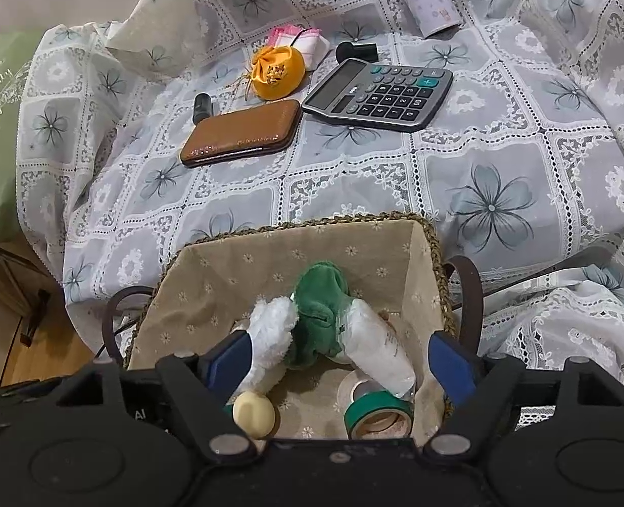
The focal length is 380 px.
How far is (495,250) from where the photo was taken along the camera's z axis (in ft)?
0.877

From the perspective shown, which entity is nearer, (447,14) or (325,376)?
(325,376)

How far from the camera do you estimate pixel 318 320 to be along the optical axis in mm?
280

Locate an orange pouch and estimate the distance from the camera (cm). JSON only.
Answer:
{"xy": [278, 72], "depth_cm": 45.6}

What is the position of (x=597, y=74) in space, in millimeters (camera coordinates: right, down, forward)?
(291, -186, 275)

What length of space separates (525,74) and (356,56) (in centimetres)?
22.5

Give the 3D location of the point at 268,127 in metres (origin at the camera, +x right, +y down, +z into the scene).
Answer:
(-0.050, -0.142, 0.410)

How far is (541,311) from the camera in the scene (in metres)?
0.243

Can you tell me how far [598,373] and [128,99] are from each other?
0.776 meters

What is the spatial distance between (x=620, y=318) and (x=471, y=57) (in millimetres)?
338

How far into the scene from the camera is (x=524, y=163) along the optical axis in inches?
10.55

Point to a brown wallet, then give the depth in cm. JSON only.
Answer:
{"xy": [242, 132], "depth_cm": 42.2}

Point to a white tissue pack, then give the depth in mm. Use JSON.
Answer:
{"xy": [378, 347], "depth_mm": 234}

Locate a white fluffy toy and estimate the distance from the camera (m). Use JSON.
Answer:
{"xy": [272, 332], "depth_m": 0.261}

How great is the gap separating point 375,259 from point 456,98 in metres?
0.188

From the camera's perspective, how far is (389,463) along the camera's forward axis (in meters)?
0.053

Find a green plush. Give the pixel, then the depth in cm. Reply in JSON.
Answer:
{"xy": [323, 306], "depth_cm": 28.1}

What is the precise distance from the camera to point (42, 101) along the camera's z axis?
18.50 inches

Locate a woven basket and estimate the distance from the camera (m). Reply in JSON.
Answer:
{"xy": [282, 256], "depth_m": 0.332}

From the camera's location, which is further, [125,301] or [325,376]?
[125,301]

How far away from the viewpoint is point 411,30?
1.603 ft

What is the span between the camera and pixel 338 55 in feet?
1.527

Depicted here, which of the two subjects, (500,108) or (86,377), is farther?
(500,108)
